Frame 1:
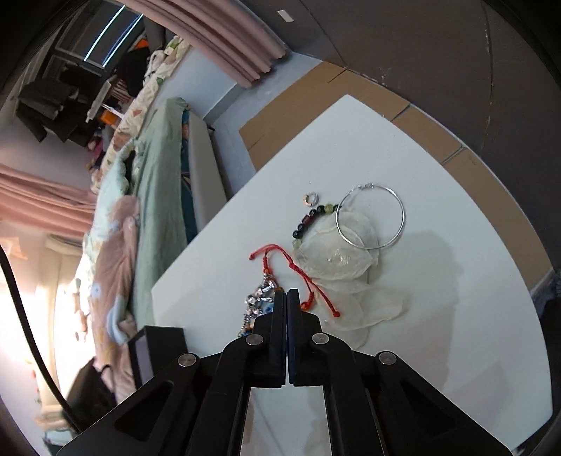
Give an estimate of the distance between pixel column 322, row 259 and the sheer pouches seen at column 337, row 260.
About 0.5 inches
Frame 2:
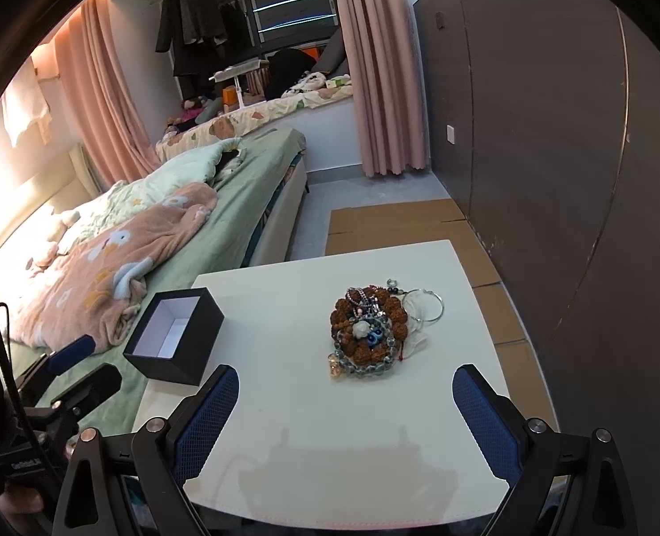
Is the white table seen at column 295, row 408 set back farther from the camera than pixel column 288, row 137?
Nope
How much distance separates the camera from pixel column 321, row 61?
About 60.1 inches
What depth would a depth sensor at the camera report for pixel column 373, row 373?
About 10.1 inches
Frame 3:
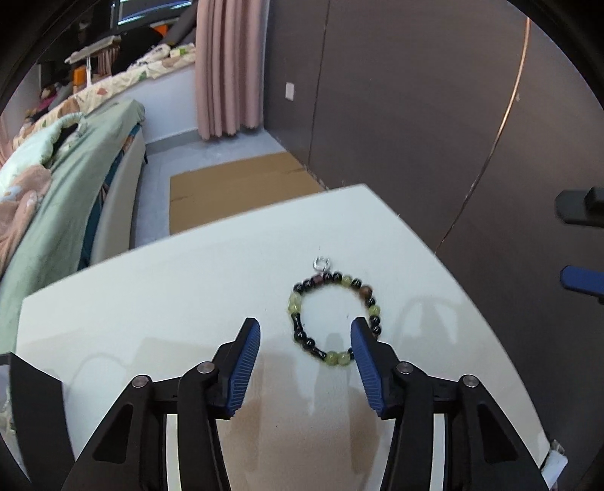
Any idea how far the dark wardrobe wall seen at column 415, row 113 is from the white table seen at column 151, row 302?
About 25.5 inches
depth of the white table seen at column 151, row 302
About 5.5 inches
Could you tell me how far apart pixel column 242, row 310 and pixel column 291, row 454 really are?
About 3.8 inches
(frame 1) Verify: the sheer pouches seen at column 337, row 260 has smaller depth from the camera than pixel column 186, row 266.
Yep
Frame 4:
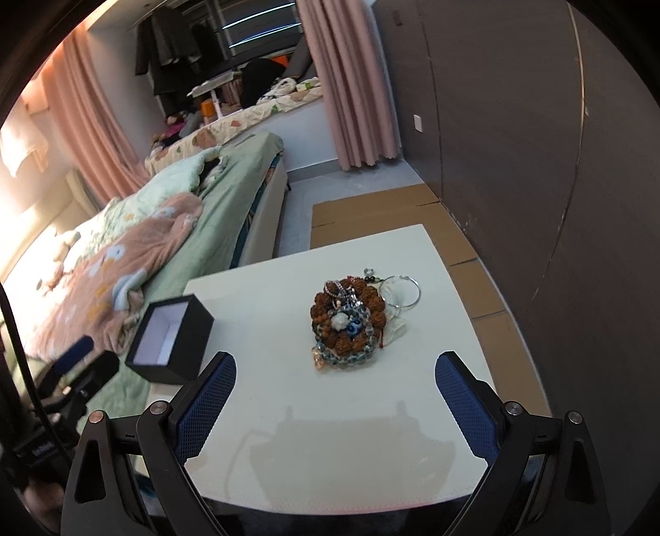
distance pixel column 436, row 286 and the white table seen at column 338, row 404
About 7.0 inches
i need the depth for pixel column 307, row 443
About 8.1 inches
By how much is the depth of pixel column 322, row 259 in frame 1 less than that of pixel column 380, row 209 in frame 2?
48.3 inches
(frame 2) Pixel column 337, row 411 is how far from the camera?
About 9.2 inches
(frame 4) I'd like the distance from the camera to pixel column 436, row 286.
About 11.4 inches
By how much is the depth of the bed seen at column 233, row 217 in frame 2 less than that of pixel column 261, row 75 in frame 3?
16.1 inches
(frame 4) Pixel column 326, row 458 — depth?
About 7.6 inches
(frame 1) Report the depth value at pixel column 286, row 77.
About 40.7 inches
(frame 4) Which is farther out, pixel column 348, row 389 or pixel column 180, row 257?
Pixel column 180, row 257
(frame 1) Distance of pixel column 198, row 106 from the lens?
About 49.8 inches
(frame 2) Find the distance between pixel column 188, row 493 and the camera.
About 6.9 inches
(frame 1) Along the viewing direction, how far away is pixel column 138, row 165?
About 27.7 inches
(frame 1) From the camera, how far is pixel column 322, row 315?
About 6.0 inches
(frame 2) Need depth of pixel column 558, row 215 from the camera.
About 18.8 inches
